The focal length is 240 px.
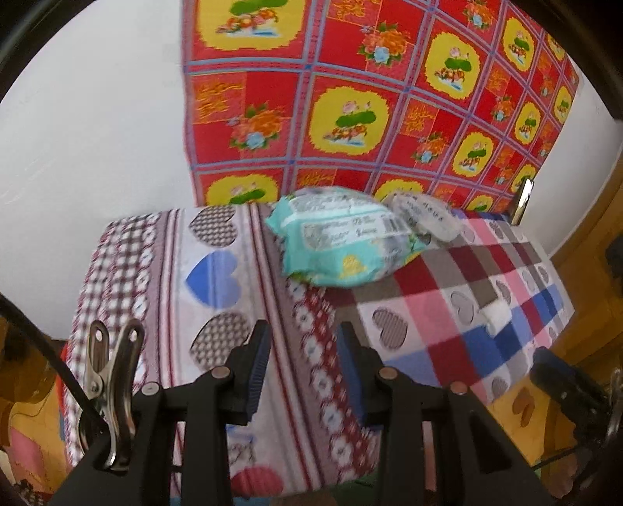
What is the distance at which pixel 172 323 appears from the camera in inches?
9.64

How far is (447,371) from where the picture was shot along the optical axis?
249 mm

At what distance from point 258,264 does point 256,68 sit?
249 mm

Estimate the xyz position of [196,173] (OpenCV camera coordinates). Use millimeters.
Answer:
(-152, -135, 305)

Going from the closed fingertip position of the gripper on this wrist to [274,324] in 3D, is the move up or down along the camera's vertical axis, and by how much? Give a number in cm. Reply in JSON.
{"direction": "down", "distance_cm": 3.2}

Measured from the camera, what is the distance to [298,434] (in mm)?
195

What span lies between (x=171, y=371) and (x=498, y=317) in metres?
0.473

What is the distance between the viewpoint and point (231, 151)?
290 millimetres

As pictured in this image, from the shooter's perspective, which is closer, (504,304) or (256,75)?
(256,75)

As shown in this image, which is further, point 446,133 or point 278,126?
point 446,133

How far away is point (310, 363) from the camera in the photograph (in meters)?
0.243

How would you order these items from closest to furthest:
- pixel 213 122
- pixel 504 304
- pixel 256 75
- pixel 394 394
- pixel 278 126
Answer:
pixel 394 394 < pixel 256 75 < pixel 213 122 < pixel 278 126 < pixel 504 304

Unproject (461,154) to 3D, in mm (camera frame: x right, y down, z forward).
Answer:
(317, -221, 357)

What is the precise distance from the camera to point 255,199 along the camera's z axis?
1.235 feet

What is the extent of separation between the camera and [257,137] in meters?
0.283

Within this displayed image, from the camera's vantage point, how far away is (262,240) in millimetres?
335

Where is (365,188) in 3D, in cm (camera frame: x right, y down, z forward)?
(11.5, -14.0, 40.6)

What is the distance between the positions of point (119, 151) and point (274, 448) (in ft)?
1.369

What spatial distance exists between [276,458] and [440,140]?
0.515 meters

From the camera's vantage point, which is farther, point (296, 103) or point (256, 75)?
point (296, 103)

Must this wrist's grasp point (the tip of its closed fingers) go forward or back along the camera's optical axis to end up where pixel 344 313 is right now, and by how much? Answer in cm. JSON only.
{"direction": "forward", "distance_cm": 15.4}

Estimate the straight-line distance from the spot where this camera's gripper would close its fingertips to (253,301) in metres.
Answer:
0.160

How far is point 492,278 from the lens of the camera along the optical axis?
1.184ft

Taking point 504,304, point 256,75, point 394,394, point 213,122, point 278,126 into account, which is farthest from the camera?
point 504,304

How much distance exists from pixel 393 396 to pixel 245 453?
19.8 cm

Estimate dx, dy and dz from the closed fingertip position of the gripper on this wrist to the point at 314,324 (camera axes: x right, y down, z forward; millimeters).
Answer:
(14, 33, 142)

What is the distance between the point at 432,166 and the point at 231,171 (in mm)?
360
